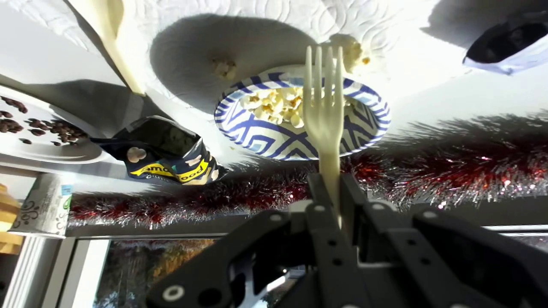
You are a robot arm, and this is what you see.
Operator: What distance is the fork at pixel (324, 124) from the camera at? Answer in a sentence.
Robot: The fork at pixel (324, 124) has a depth from the camera of 17.2 cm.
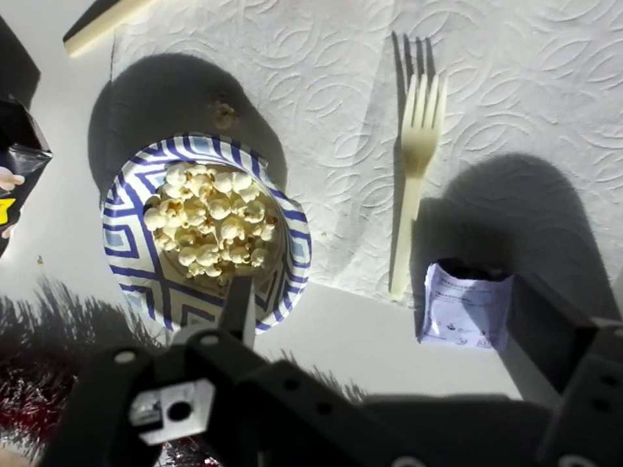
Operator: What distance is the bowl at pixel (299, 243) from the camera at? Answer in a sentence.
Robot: The bowl at pixel (299, 243) has a depth from the camera of 30.7 cm.
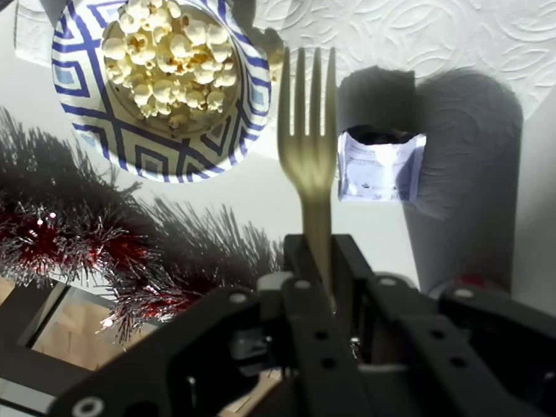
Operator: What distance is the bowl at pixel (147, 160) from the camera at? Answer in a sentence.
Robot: The bowl at pixel (147, 160) has a depth from the camera of 35.0 cm.
